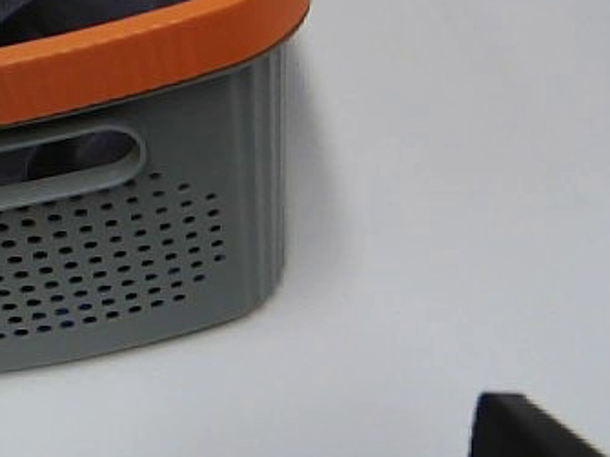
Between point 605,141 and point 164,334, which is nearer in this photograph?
point 164,334

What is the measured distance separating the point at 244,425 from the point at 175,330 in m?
0.06

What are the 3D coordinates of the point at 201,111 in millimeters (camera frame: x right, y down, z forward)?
(-37, -42, 319)

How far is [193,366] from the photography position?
42.2 centimetres

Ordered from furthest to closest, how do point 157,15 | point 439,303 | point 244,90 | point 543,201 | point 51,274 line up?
point 543,201
point 439,303
point 51,274
point 244,90
point 157,15

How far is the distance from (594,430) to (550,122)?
19.5cm

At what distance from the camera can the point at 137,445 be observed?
15.56 inches

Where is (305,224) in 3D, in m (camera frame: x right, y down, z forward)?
(0.000, -0.002, 0.481)

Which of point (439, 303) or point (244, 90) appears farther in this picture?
point (439, 303)

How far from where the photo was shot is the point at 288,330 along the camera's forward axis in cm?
43.6

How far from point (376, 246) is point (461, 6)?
0.22 m

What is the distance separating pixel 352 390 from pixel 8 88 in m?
0.21

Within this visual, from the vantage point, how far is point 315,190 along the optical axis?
49.7cm

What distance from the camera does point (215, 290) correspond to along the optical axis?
40.7 cm

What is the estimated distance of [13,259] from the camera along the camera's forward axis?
0.35 m

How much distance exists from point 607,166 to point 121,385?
0.934 feet

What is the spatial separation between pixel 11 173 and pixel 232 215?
0.302ft

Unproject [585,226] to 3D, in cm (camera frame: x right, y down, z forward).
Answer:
(14.2, -0.1, 47.7)

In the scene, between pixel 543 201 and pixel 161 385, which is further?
pixel 543 201

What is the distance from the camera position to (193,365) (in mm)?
423

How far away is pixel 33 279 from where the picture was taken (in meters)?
0.36

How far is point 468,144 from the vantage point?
0.52m

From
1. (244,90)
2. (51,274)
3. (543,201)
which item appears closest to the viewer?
(244,90)
